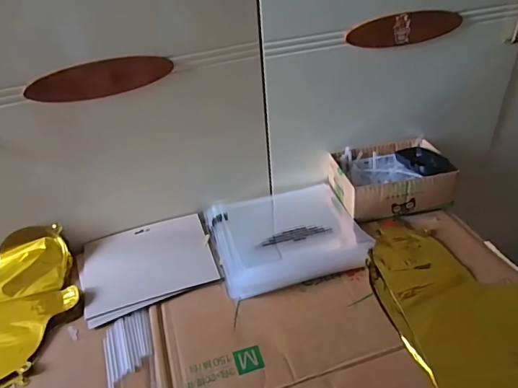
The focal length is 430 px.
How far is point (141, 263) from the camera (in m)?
0.659
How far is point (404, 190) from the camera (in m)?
0.711
